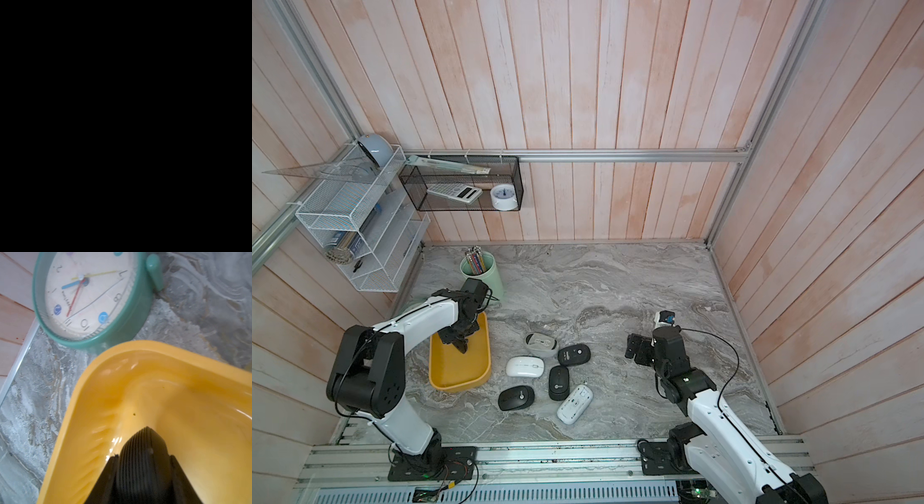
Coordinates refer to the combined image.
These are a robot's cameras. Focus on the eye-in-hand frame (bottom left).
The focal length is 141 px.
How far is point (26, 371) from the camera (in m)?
0.203
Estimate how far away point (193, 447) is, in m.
0.131
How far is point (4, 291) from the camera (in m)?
0.214
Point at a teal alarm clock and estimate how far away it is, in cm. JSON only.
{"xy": [92, 295], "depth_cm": 13.1}
